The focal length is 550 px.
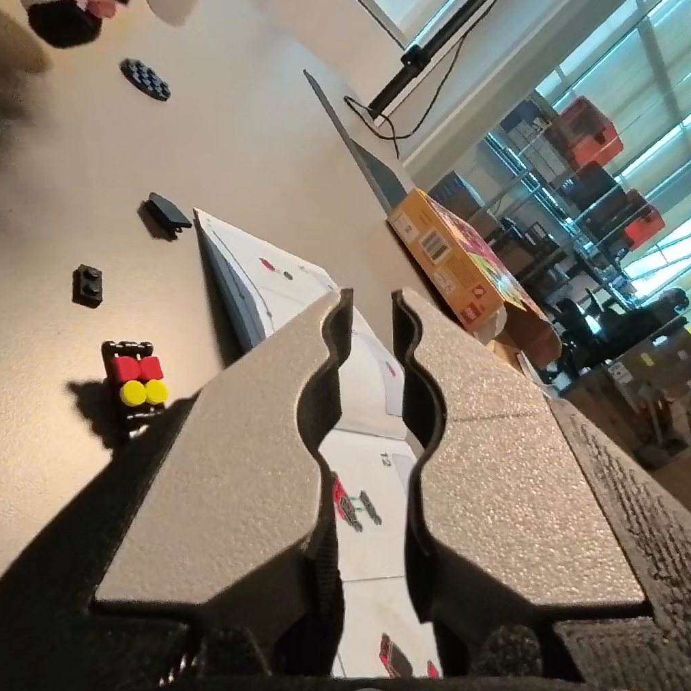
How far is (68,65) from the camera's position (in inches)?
11.80

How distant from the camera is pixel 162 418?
0.094 metres

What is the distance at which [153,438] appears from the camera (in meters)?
0.090

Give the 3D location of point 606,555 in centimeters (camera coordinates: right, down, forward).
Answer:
(3.3, 2.7, 6.8)

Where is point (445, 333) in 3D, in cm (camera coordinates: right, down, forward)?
(2.1, -0.2, 11.4)

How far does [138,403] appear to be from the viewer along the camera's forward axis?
0.572ft

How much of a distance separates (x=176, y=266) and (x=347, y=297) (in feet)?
0.471

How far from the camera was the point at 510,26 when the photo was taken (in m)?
3.239

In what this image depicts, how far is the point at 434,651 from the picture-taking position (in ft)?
0.691

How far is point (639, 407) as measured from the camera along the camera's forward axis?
2579mm

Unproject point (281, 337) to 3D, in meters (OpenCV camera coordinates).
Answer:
(-0.013, -0.002, 0.114)

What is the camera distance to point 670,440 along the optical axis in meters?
2.525

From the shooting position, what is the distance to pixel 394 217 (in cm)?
55.5
